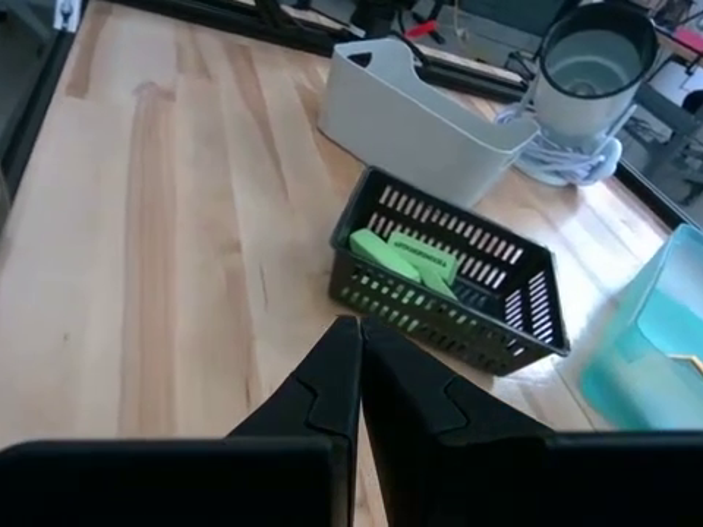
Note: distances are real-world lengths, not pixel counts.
What distance is there between the spot at pixel (684, 60) and the spot at pixel (62, 325)?
roughly 412.8 centimeters
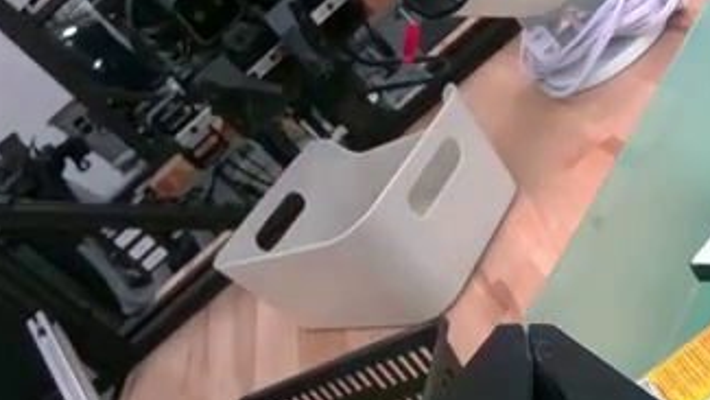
What distance is there between the spot at pixel (186, 20) and the spot at pixel (296, 197)?
roughly 15.4 centimeters
